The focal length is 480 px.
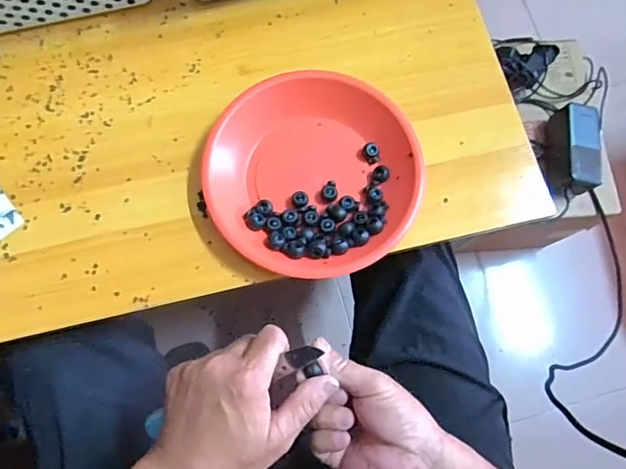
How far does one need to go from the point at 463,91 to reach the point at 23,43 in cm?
44.7

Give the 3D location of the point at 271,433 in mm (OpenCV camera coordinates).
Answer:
(-29, 142, 340)

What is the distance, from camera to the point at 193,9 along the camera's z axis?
1.637 ft

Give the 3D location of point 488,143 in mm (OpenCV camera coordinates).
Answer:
(172, -89, 467)

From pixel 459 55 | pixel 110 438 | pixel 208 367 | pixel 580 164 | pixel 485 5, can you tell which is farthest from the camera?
pixel 485 5

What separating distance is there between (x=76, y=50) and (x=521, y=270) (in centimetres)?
84.1

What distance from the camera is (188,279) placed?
1.402 feet

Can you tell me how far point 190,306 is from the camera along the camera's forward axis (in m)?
0.89

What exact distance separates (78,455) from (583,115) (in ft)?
2.52

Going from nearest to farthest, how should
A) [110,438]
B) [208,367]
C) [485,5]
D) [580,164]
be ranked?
[208,367] → [110,438] → [580,164] → [485,5]

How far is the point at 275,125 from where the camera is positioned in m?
0.46

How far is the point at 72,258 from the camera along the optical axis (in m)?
0.43

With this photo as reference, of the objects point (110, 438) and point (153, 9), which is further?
point (153, 9)

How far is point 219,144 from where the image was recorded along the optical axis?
43.6 centimetres

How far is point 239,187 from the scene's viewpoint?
1.447 feet

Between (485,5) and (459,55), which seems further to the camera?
(485,5)

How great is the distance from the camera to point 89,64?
0.48 metres

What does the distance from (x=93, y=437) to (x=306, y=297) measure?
0.52 meters

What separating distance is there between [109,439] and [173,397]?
0.416 ft

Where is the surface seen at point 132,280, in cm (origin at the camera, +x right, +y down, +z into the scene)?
(-16.1, 4.1, 42.5)

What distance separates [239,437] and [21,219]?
0.948 feet

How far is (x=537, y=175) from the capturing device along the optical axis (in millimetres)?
453

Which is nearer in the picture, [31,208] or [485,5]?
[31,208]
